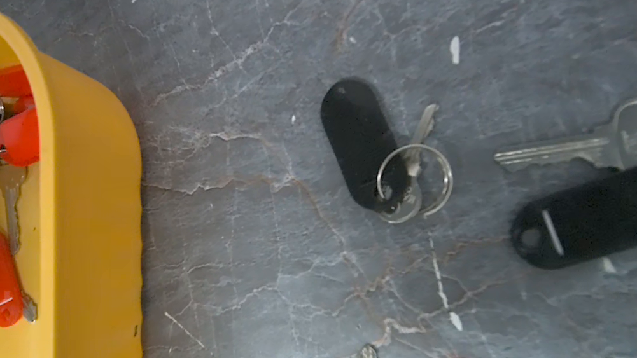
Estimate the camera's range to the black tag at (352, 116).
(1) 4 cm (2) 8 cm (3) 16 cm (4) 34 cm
(3)
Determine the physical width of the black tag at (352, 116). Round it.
2 cm.
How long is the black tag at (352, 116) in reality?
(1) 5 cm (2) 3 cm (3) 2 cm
(1)
